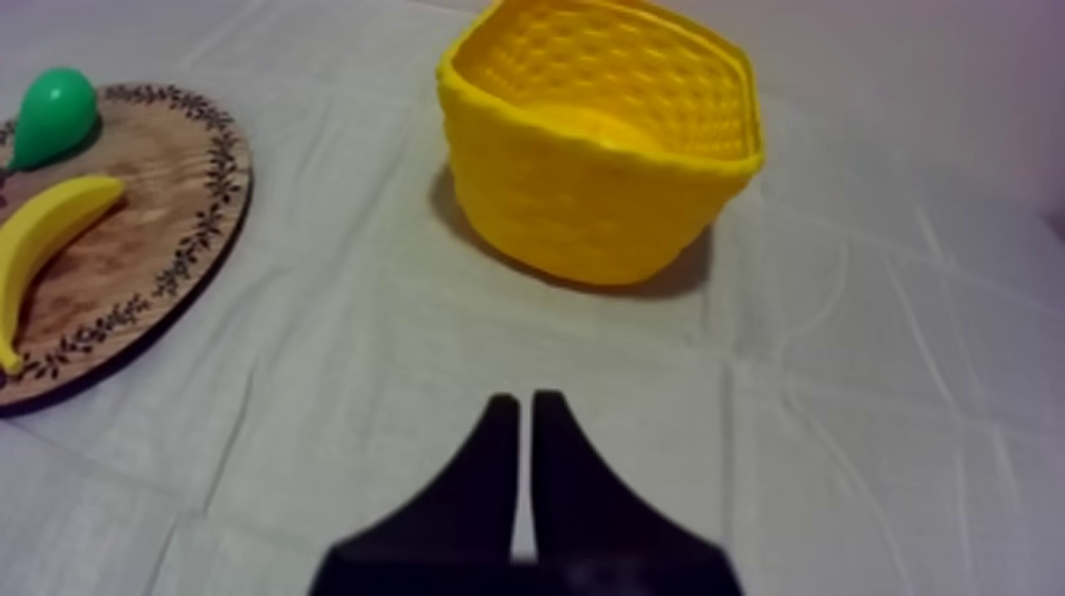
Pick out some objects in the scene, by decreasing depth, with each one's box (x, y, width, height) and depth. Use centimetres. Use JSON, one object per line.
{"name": "round wooden board", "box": [0, 84, 252, 331], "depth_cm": 35.7}
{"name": "yellow toy banana", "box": [0, 176, 124, 198], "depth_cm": 27.9}
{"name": "yellow basket", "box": [437, 0, 327, 285], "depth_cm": 27.7}

